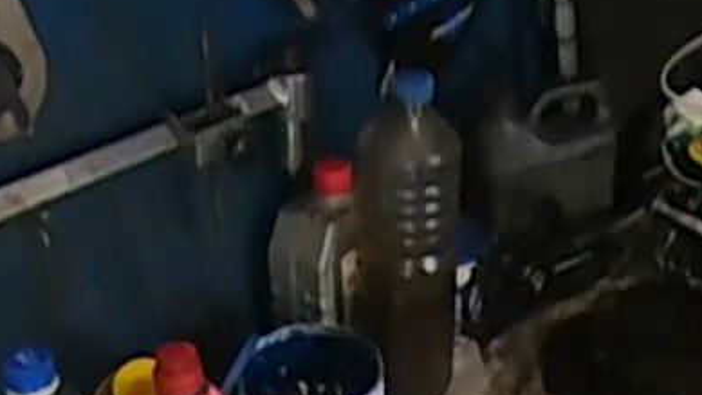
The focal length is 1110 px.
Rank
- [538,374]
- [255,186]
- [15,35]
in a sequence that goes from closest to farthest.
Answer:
[15,35]
[255,186]
[538,374]

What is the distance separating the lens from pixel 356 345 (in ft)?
2.656

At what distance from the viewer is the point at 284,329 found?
0.805 metres

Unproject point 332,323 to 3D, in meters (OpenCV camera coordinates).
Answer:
(-0.013, 0.094, 0.829)

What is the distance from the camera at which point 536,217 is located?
945mm

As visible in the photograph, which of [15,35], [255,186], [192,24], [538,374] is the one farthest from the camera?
[538,374]

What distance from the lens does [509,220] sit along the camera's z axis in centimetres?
95.8

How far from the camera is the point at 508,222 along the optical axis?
3.147 feet

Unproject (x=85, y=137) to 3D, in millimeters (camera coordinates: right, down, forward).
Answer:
(-162, -36, 692)

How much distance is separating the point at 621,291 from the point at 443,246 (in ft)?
0.795

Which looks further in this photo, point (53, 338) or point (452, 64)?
point (452, 64)

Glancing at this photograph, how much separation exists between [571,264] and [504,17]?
23.0 centimetres

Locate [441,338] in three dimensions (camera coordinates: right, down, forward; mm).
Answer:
(69, 108, 844)

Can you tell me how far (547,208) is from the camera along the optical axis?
36.68 inches

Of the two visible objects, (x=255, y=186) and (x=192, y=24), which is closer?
(x=192, y=24)

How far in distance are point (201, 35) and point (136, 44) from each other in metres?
0.042

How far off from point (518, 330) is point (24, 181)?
44.7cm

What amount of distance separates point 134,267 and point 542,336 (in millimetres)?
350

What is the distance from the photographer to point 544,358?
894 millimetres

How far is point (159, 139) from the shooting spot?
734mm

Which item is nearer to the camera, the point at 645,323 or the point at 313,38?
the point at 313,38

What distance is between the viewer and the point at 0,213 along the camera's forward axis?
0.656 metres

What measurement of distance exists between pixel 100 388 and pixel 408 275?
0.227 m
